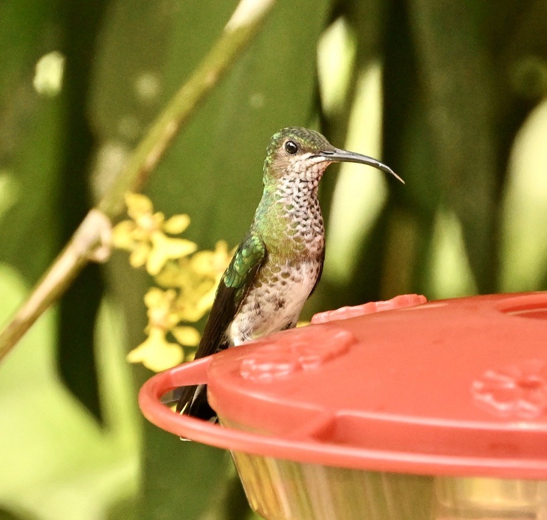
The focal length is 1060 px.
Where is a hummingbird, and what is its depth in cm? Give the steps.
Pixel: (272, 252)
Edge pixels: (198, 416), (323, 136)
Size in the image = sqrt((323 - 198)**2 + (416 - 136)**2) = 307 px
True size ~ 7.9 cm
Distance from the camera = focal length * true size / size in the image = 1060 * 7.9 / 307 = 27.3 cm
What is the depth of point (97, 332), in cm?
35.7
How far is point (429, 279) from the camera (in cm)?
33.5
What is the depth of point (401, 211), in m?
0.34
